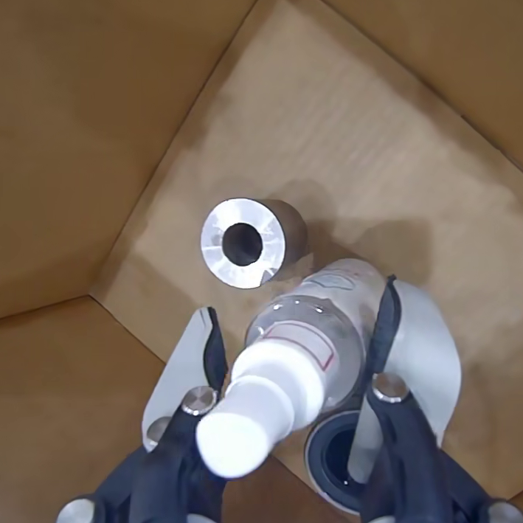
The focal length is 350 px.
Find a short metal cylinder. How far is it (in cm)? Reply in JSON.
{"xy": [243, 243], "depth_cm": 15.5}
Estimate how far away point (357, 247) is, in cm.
18.6
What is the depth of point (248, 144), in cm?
18.5
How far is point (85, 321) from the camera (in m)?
0.216
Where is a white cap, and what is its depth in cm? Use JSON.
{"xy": [248, 428], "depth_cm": 7.4}
